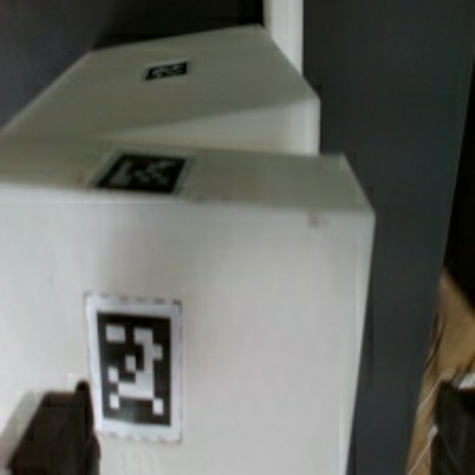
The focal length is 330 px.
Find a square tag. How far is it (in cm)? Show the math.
Pixel: (134, 344)
Edges: (92, 367), (179, 367)
Size in the image = 179 - 92 = 87 px
Actual size ≈ 2.3 cm
Distance = focal length · actual size / size in the image = 330 · 2.3 / 87 = 8.7 cm
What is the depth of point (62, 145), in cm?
10.1
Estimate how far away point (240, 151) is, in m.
0.106
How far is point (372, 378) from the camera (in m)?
0.329
